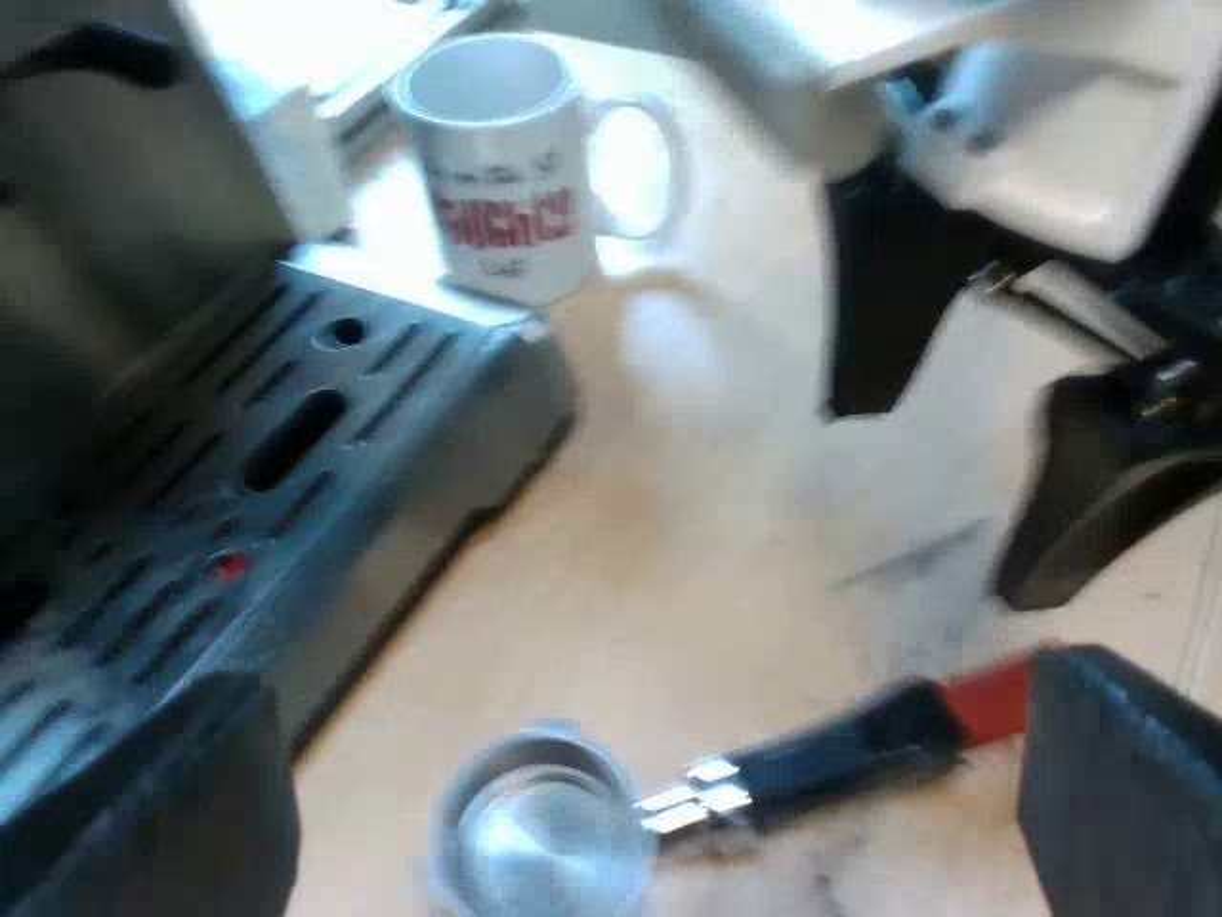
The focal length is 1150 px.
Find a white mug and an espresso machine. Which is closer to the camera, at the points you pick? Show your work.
White mug: at (506, 172), depth ≈ 48.9 cm
Espresso machine: at (115, 230), depth ≈ 41.2 cm
Comparison: 41.2 < 48.9
Closer: espresso machine
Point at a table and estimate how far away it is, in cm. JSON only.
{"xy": [726, 537], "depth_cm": 44.0}
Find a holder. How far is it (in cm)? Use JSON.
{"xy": [545, 841], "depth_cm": 33.9}
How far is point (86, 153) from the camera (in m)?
0.39
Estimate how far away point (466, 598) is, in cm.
42.7
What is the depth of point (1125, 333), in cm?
24.7
